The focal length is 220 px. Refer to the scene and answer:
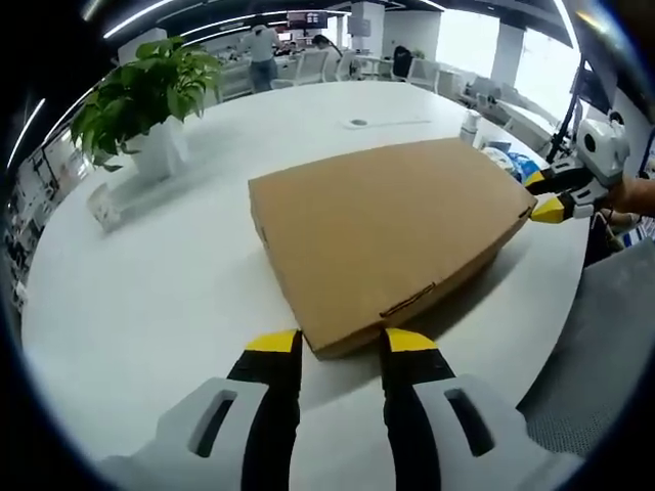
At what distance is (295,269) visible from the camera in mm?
131

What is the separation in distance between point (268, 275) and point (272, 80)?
7.844 feet

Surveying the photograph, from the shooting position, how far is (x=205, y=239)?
0.254 metres

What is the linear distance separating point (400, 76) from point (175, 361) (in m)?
3.421

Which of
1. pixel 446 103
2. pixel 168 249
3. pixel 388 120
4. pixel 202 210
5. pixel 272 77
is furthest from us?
pixel 272 77

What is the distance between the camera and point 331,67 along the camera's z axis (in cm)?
200.0

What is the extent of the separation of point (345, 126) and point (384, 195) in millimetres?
380

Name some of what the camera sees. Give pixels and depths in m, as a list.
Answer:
- closed brown cardboard shoe box (384, 230): 0.150 m
- large white oval table (154, 276): 0.214 m

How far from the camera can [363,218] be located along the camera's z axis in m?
0.157

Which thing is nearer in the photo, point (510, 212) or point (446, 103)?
point (510, 212)

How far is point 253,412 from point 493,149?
47.5 cm

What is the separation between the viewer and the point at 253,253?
0.798 feet

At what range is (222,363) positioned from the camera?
16.2 centimetres

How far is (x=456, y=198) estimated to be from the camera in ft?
0.578

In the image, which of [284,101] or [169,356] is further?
[284,101]

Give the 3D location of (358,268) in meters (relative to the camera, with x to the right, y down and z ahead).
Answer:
(0.013, 0.018, 0.131)

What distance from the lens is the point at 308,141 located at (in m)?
0.418

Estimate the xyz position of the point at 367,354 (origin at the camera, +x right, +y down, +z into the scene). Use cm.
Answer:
(2.8, 10.5, 17.7)
